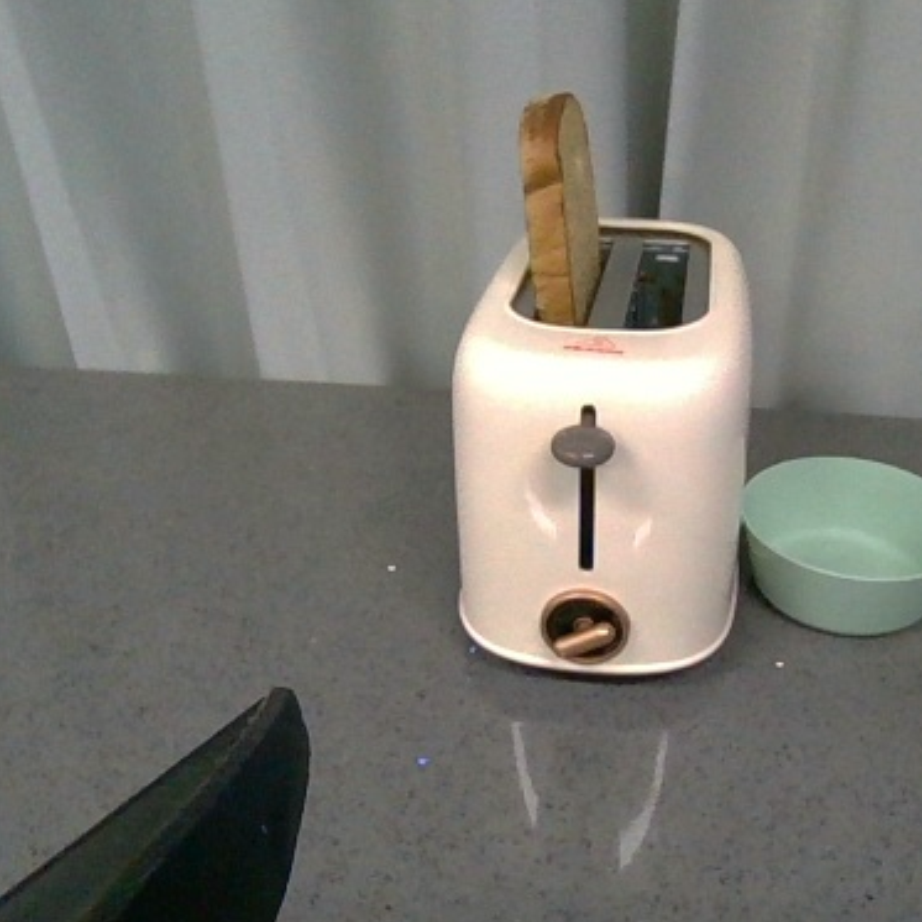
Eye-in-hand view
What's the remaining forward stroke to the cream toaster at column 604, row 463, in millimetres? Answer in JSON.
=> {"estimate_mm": 258}
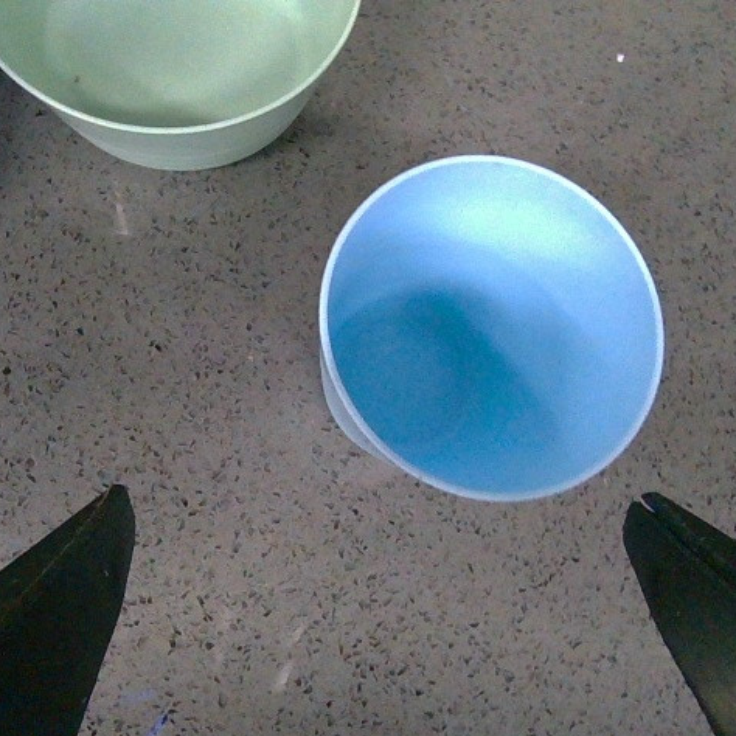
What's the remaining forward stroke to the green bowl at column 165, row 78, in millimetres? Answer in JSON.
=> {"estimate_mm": 170}
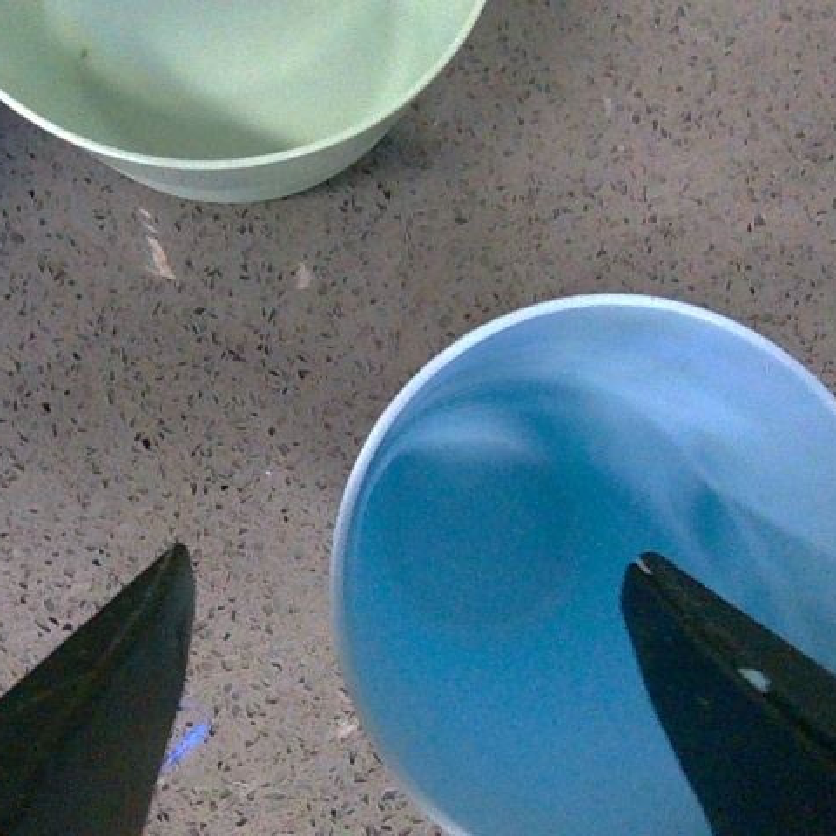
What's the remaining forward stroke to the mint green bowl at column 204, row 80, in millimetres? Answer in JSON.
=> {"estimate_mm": 121}
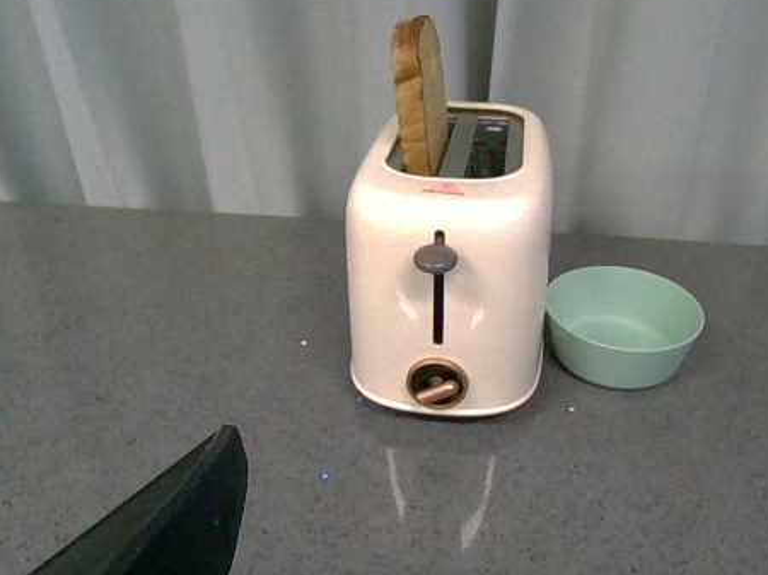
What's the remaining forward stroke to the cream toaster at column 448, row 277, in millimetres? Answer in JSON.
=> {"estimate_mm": 272}
